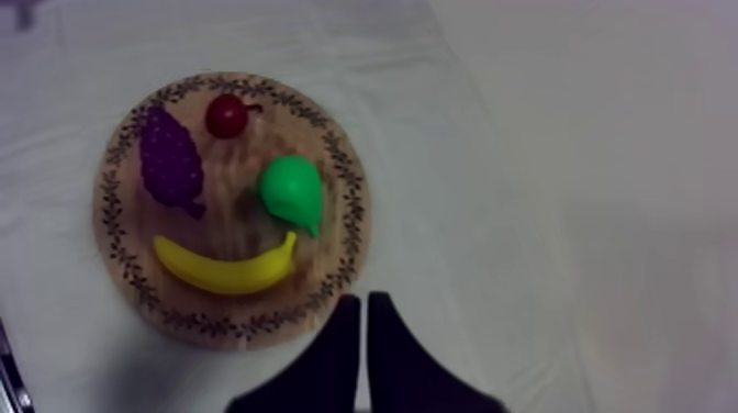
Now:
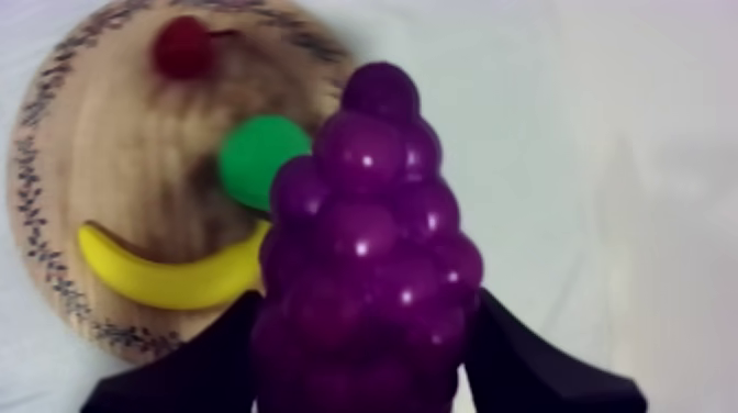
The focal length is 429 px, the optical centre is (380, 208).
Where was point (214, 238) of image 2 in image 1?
[255, 248]
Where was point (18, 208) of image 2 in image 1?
[103, 221]
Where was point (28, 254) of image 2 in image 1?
[109, 256]
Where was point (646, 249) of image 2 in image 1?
[575, 243]
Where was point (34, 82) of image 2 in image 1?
[116, 134]
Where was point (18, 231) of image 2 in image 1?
[101, 238]
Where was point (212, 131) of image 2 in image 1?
[248, 172]
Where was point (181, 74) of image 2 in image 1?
[229, 131]
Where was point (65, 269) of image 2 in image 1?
[139, 269]
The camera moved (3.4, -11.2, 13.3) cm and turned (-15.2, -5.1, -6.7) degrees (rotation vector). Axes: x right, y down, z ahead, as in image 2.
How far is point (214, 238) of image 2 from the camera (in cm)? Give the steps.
Match in image 1: (255, 248)
Lens distortion: too large to triangulate
Depth by eye ≈ 30.2 cm
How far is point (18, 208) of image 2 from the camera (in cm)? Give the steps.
Match in image 1: (103, 221)
Lens distortion: too large to triangulate
Depth by eye ≈ 23.5 cm
